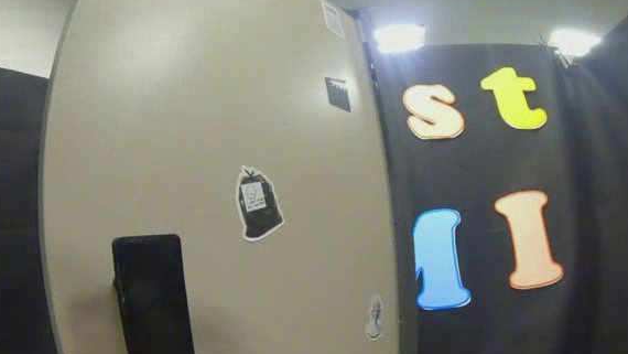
Prompt: Tell me the distance from the viewpoint to pixel column 517, row 136. Answer in cm.
Response: The distance between the lens and pixel column 517, row 136 is 97.4 cm.

Prompt: Tell me the distance from the viewpoint to pixel column 436, row 22. Answer in cm.
Response: From where the picture was taken, pixel column 436, row 22 is about 124.2 cm away.

Prompt: Roughly how much farther back than pixel column 434, row 324 is pixel column 506, row 27? Answer in cm.
Response: In this image, pixel column 506, row 27 is behind pixel column 434, row 324 by roughly 36.9 cm.

Prompt: Tell me how far into the scene pixel column 422, row 186 sits, measured from the camera. Answer in cm.
Response: The camera is separated from pixel column 422, row 186 by 98.2 cm.

Prompt: Estimate the distance that separates pixel column 506, row 27 and pixel column 517, row 136. Answer in cm.
Response: The distance separating pixel column 506, row 27 and pixel column 517, row 136 is roughly 61.7 cm.

Prompt: How far back from the lens is pixel column 463, row 159? Answer in cm.
Response: From the viewpoint of this photo, pixel column 463, row 159 is 99.1 cm away.

